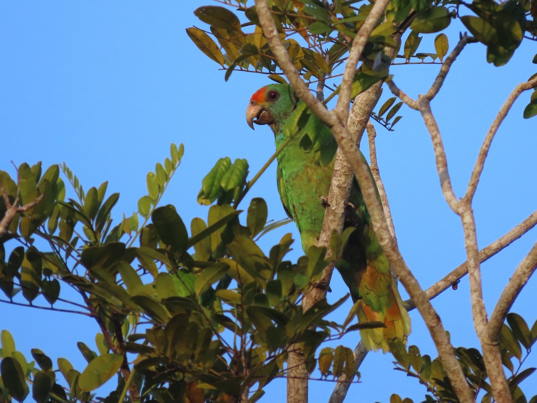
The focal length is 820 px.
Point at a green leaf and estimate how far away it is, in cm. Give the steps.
Position in the image: (31, 275)
Edge pixels: (29, 301), (31, 249)
Apparent size = √((31 − 29)² + (301 − 249)²) = 52 px
Actual size ≈ 6.5 cm
Depth = focal length × actual size ÷ apparent size = 820 × 6.5 ÷ 52 = 102.5 cm
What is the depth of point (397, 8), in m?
1.04
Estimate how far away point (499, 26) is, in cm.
106.6
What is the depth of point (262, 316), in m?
0.93
